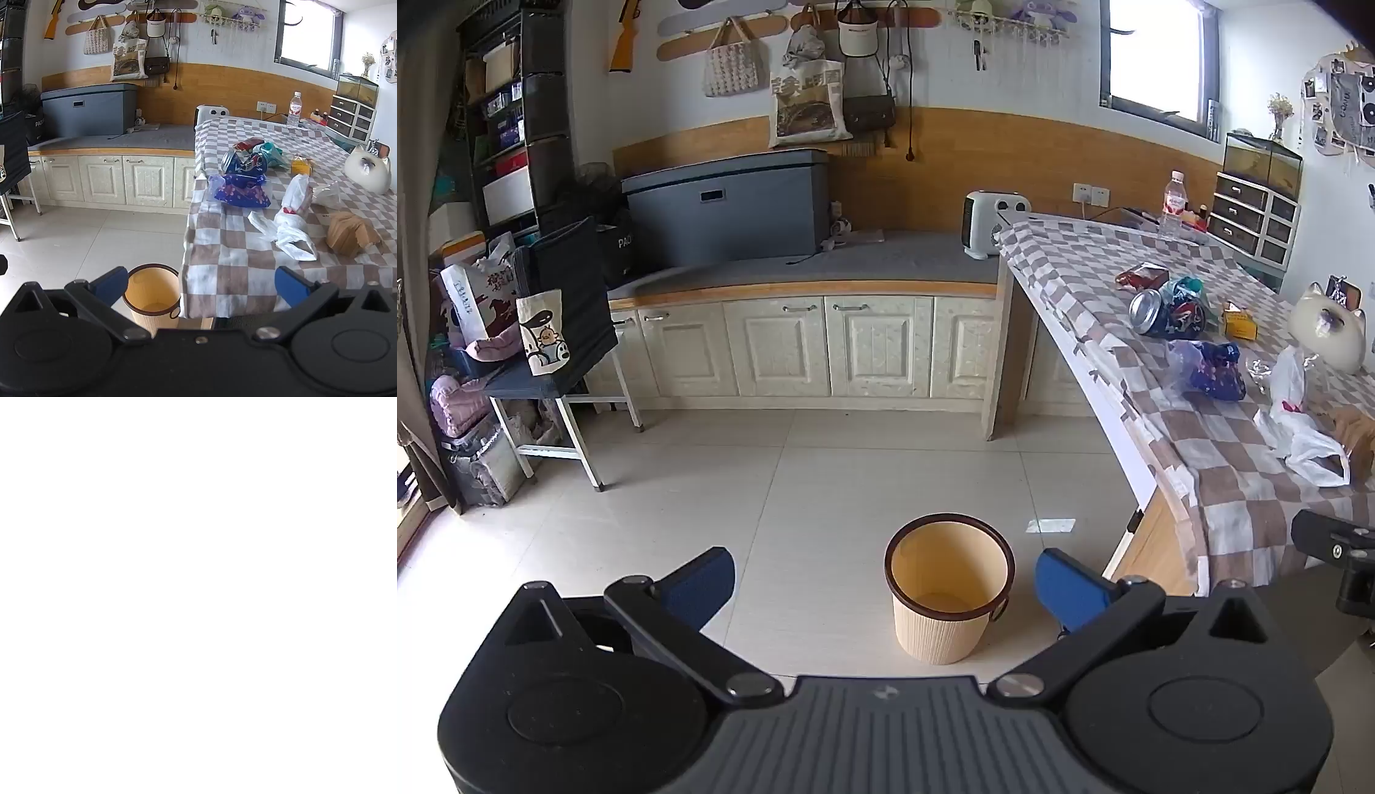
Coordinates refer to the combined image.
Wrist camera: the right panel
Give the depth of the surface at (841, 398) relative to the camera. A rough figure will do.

160 centimeters.

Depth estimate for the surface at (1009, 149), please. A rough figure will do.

Roughly 148 centimeters from the viewpoint.

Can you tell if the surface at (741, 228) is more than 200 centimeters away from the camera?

nope

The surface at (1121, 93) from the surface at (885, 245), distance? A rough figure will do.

approx 126 centimeters

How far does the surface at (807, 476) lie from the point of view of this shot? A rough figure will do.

Somewhere near 137 centimeters.

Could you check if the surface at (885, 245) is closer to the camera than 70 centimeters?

nope

